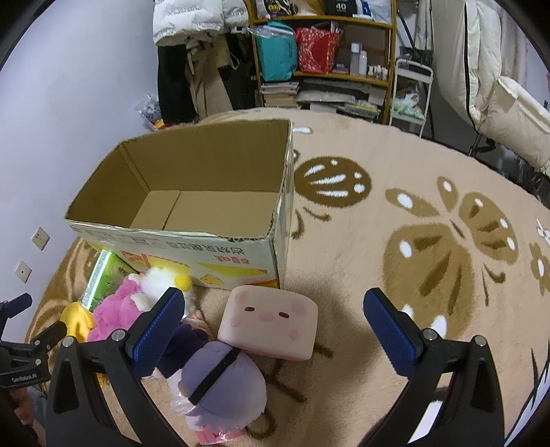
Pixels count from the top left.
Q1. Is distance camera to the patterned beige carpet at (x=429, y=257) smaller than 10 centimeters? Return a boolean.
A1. False

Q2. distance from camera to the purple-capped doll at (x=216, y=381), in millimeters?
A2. Depth: 106 millimeters.

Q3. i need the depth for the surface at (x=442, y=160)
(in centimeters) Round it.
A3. Approximately 33 centimeters.

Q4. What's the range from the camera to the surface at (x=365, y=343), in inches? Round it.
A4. Estimated at 6 inches.

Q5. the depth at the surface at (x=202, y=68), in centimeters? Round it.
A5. The depth is 80 centimeters.

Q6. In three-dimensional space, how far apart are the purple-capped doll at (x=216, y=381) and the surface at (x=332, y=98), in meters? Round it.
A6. I'd say 1.18 meters.

